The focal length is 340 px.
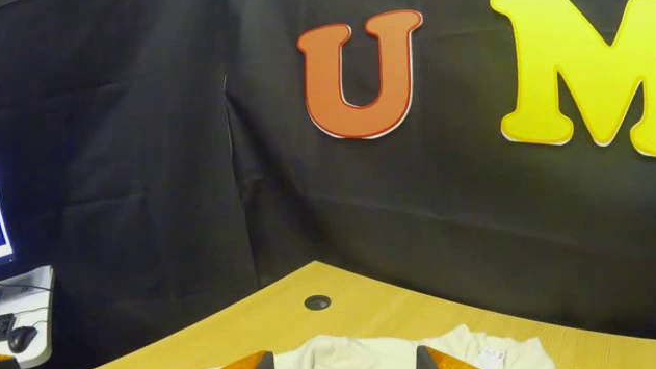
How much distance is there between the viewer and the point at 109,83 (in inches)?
30.98

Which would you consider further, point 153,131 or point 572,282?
point 153,131

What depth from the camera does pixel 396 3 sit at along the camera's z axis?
1.832 feet

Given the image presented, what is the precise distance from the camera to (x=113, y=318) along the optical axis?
0.889 metres

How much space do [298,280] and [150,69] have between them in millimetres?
781

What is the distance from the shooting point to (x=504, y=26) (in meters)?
0.436

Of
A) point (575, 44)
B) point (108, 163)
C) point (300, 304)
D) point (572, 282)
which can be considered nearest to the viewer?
point (575, 44)

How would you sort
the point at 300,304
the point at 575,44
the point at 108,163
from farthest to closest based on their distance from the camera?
1. the point at 108,163
2. the point at 300,304
3. the point at 575,44

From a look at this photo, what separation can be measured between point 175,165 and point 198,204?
0.145 m

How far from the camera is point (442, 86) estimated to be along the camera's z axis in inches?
21.30

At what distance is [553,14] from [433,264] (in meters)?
0.570

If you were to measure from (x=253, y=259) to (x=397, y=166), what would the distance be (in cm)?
64.3

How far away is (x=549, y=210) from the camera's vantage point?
1.459 ft

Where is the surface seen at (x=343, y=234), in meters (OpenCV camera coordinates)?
(0.036, 0.132, 0.773)

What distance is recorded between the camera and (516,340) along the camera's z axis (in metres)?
0.431

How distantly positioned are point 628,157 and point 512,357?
1.267 ft

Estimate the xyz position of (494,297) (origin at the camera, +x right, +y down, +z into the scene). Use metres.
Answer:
(0.310, 0.235, 0.535)

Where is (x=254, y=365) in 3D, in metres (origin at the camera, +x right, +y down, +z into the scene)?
(-0.033, 0.087, 0.122)

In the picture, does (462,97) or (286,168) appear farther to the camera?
(286,168)

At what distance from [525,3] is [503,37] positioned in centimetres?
8.5

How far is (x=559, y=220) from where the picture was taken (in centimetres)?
43.4

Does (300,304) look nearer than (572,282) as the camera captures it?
No

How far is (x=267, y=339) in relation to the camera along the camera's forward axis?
541 mm
